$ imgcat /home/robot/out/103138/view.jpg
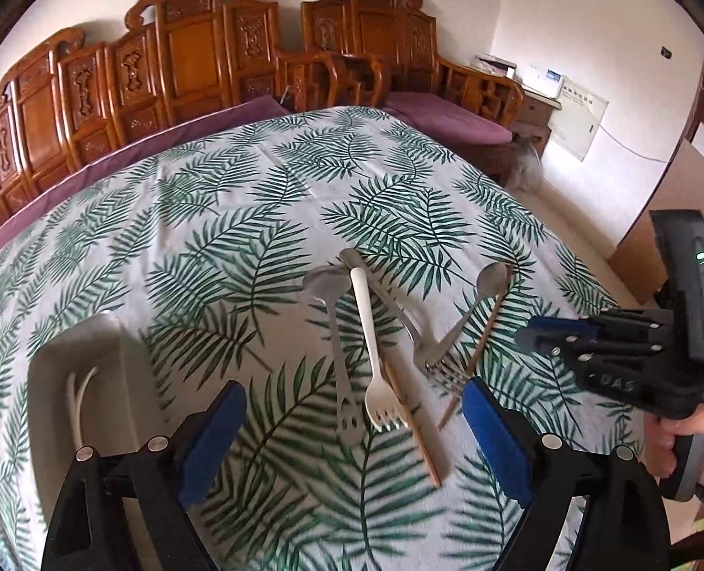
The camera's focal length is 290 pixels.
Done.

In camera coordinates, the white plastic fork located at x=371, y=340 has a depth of 22.4 centimetres.
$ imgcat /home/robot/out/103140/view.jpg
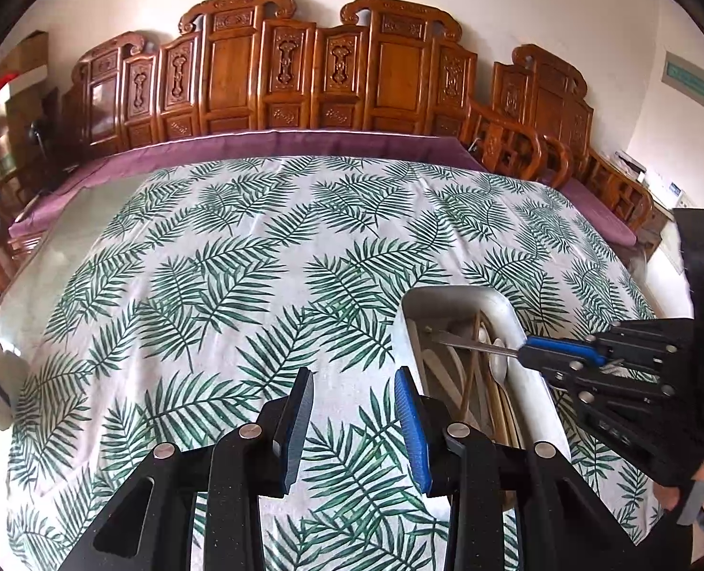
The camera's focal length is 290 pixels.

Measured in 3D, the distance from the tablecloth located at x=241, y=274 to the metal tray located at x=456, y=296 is 24.5 centimetres.
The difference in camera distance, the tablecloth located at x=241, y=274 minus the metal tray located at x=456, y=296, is 4.6 centimetres.
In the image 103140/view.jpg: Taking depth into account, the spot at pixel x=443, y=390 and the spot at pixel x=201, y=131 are 133.1 centimetres apart.
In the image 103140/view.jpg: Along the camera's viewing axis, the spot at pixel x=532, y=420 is 21.7 centimetres out.
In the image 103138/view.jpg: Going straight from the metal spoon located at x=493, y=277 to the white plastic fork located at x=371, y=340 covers 14.9 centimetres.
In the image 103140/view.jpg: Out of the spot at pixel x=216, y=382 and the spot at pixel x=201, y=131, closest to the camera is the spot at pixel x=216, y=382.
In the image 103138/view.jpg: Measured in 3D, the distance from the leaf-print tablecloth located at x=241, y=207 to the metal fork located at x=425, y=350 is 26.5 centimetres.
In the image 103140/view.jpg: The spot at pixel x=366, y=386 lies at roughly 25.7 centimetres from the camera.
